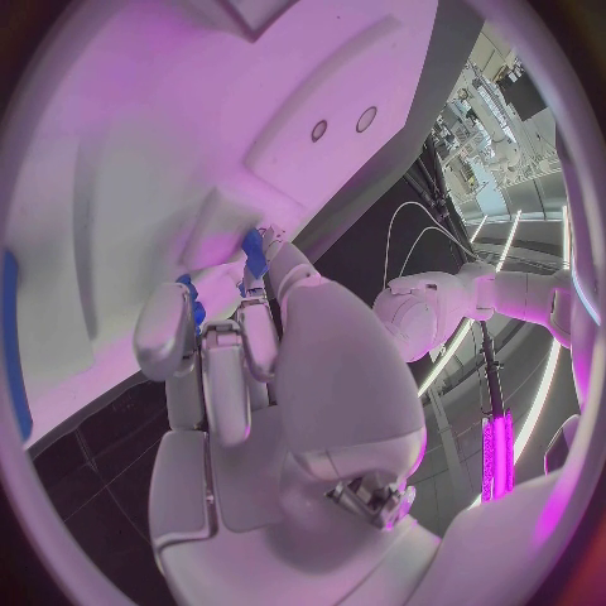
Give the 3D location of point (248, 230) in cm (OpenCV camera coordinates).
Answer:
(-3.8, -4.5, 12.5)

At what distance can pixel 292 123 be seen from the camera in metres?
0.066

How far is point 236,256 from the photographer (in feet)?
0.472

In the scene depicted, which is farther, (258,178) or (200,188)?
(258,178)

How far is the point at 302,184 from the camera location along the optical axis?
124 mm

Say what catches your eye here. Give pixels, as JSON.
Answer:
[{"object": "board", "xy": [139, 166]}]

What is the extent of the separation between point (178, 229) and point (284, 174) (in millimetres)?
70

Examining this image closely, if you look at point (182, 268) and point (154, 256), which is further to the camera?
point (182, 268)

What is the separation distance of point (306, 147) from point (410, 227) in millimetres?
731

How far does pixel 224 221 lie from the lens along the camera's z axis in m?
0.096

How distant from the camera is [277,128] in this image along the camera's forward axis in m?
0.066

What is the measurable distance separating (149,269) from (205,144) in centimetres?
6.4

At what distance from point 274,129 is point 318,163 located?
0.057 metres

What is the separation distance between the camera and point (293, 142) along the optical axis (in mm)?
78

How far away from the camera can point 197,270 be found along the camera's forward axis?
0.123m

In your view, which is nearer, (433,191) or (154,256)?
(154,256)

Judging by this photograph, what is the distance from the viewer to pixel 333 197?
0.698ft

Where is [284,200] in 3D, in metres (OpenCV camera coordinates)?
(-0.010, -0.069, 0.132)
